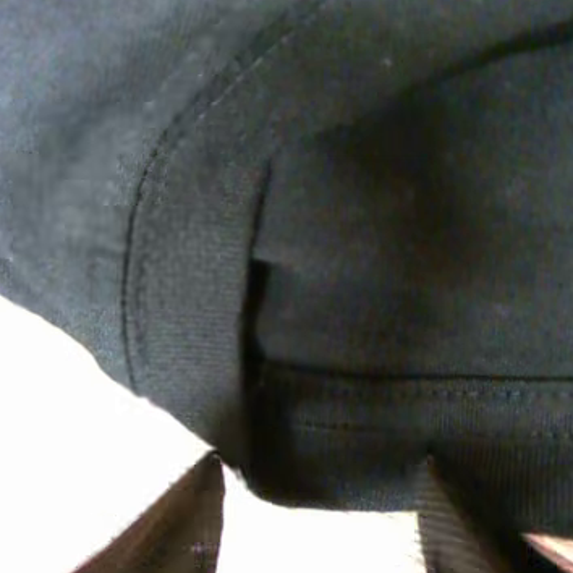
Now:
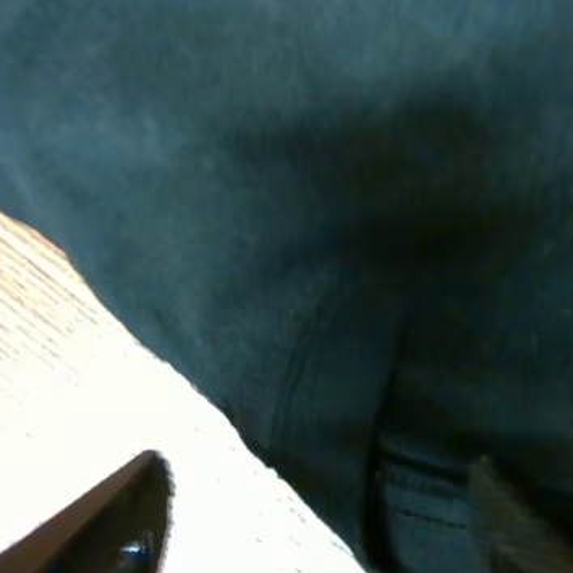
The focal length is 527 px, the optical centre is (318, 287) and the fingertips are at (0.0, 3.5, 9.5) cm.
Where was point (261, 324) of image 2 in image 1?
[75, 225]
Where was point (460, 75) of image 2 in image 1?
out of view
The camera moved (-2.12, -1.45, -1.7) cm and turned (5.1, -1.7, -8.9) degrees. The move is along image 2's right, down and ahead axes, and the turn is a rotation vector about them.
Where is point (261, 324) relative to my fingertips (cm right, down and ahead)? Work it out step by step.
Same point in image 1: (75, 225)
Lens distortion: small
Corrected for the turn = (75, 225) rotated by (-5.1, 1.7, 8.9) degrees = (104, 238)
Disparity in x = 104 − 261 = -157 px
Pixels from centre = 104 − 318 = -214 px
Depth = (focal length × move right − pixels from centre × move ahead) / disparity = (527 × (-2.12) − (-214) × (-1.7)) / (-157) = (-1117.24 − 363.8) / (-157) = -1481.04 / (-157) = 9.4 cm
Right of the camera = (x − centre x) × depth / focal length = (261 − 318) × 9.4 / 527 = -1.0 cm
Down from the camera = (y − centre y) × depth / focal length = (324 − 287) × 9.4 / 527 = 0.7 cm
From the fingertips = (right, down, depth) − fingertips = (-1.0, 0.7, 9.4) − (0.0, 3.5, 9.5) = (-1.0, -2.8, -0.1) cm
Would the fingertips close on that exact spot? no
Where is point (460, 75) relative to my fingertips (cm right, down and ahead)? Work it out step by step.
Same point in image 1: out of view, so can't triangulate
Estimated depth ≈ 8.8 cm
Right of the camera = (x − centre x) × depth / focal length = (460 − 318) × 8.8 / 527 = 2.4 cm
Down from the camera = (y − centre y) × depth / focal length = (75 − 287) × 8.8 / 527 = -3.5 cm
From the fingertips = (right, down, depth) − fingertips = (2.4, -3.5, 8.8) − (0.0, 3.5, 9.5) = (2.4, -7.0, -0.7) cm
Would the fingertips close on that exact spot? no
